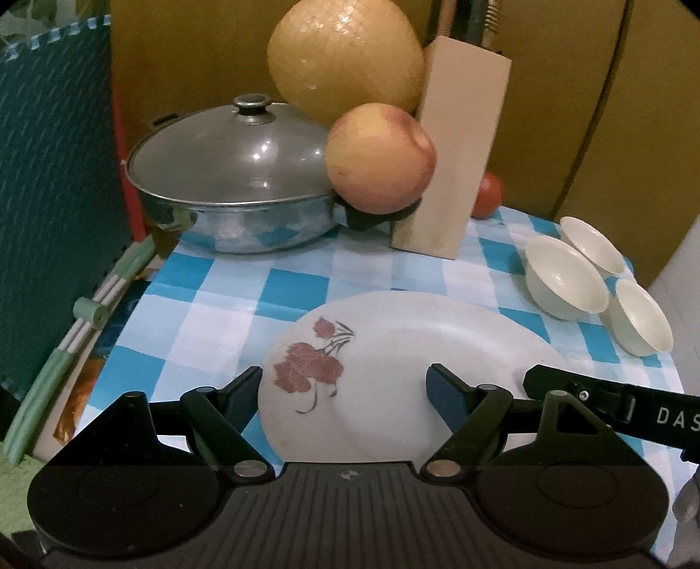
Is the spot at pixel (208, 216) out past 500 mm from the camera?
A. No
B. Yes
A.
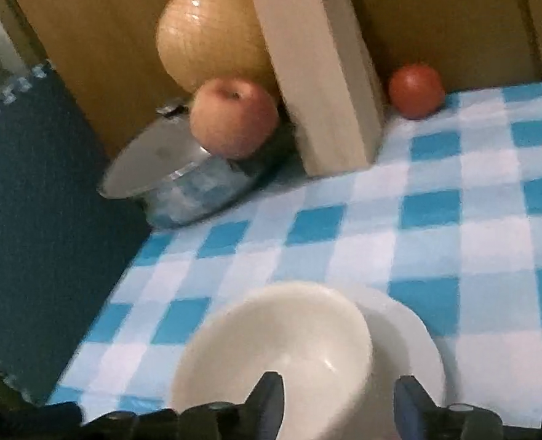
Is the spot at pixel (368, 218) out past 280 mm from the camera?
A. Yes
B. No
A.
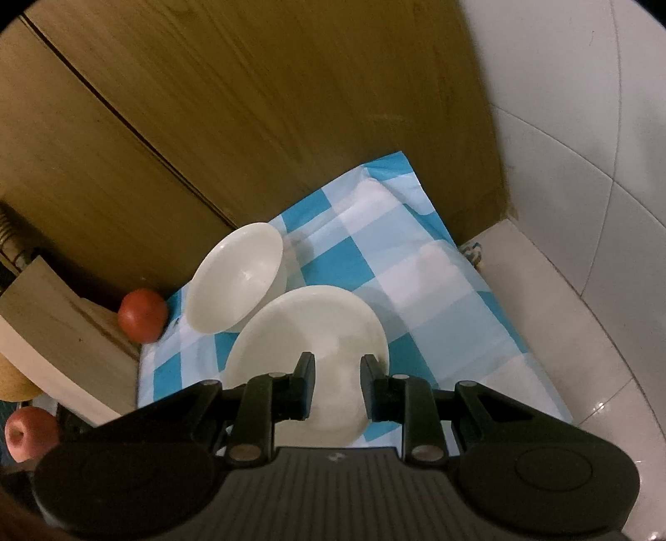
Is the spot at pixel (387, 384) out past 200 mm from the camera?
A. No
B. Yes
A.
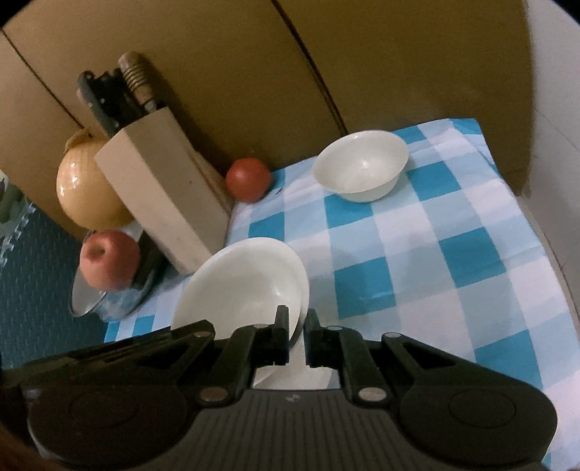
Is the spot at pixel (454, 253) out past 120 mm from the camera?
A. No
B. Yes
B.
